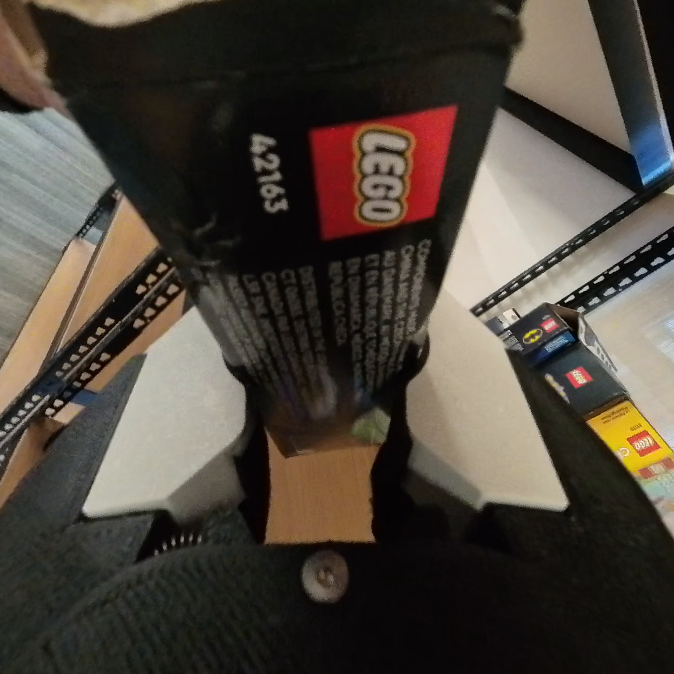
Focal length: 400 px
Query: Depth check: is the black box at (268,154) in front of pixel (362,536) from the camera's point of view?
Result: yes
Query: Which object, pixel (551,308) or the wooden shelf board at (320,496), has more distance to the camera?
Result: pixel (551,308)
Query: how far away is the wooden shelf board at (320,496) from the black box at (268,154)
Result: approx. 374 mm
